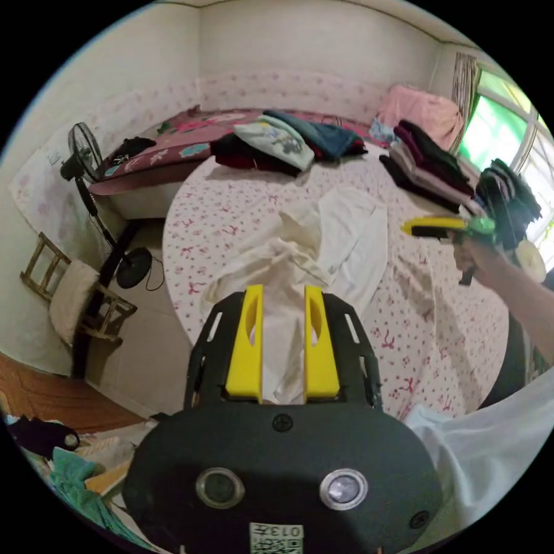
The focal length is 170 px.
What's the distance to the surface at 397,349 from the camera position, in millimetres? 197 millimetres from the camera.
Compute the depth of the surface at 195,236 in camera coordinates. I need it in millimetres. Somewhere near 297 millimetres.
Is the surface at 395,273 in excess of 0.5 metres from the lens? no
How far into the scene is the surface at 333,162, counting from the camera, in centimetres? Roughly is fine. Estimated at 48 centimetres.
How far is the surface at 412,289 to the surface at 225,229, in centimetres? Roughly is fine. 35 centimetres
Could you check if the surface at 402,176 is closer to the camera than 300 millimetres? no
